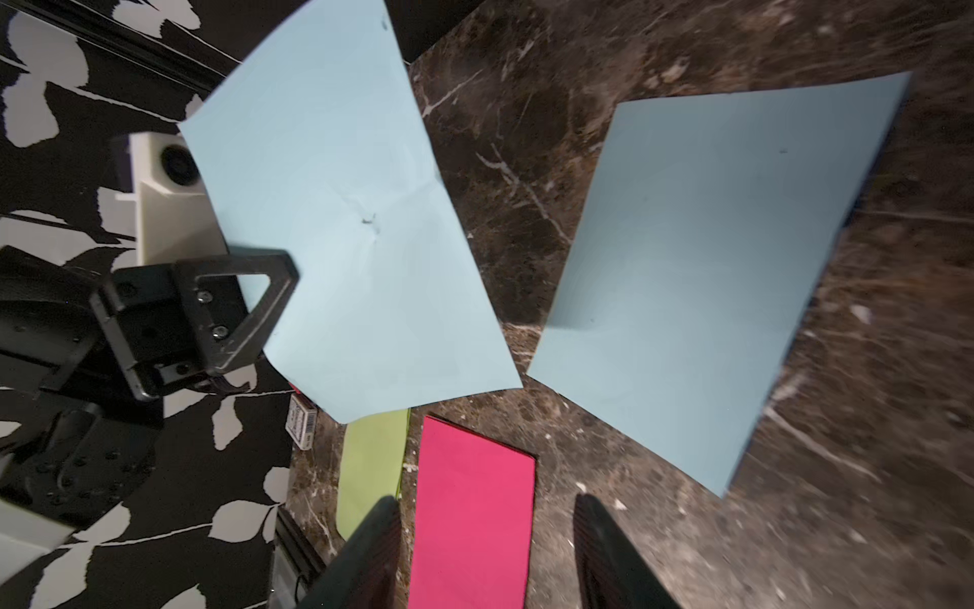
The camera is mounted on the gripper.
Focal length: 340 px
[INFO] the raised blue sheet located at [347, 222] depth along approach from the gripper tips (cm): 9.3
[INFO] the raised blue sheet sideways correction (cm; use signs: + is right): -6.2
